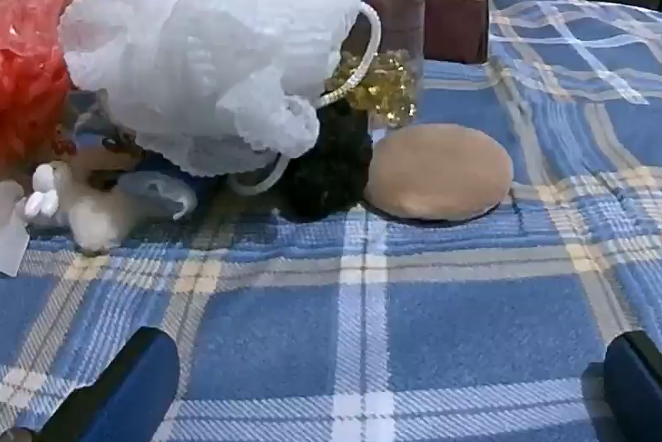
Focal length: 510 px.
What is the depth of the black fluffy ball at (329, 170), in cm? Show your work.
Real size ≈ 4.0 cm
Endpoints: (301, 220), (364, 112)
Apparent size = √((364 − 301)² + (220 − 112)²) = 125 px
Distance = focal length × real size ÷ apparent size = 510 × 4.0 ÷ 125 = 16.3 cm
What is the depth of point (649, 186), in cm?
17.6
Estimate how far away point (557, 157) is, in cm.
19.6
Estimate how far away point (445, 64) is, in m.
0.29
